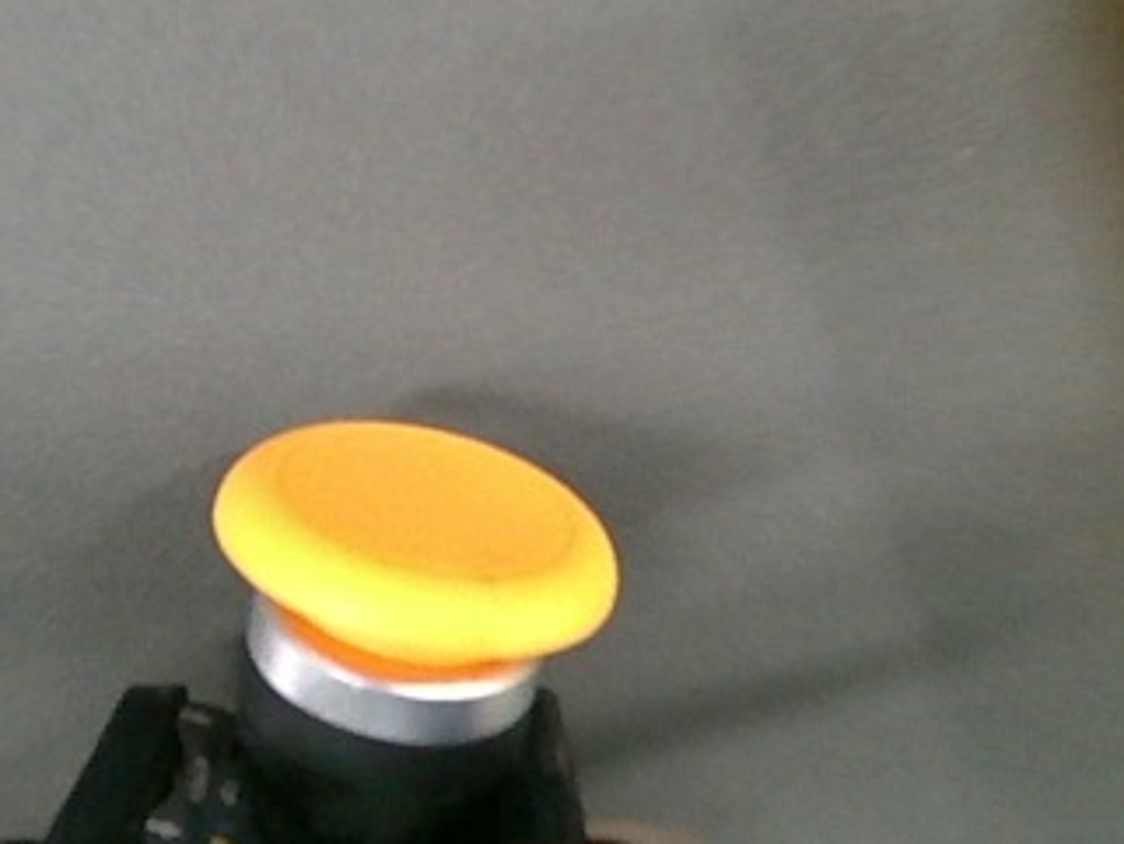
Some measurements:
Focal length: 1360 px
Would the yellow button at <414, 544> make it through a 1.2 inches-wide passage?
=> no
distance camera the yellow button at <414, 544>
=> 5.3 inches
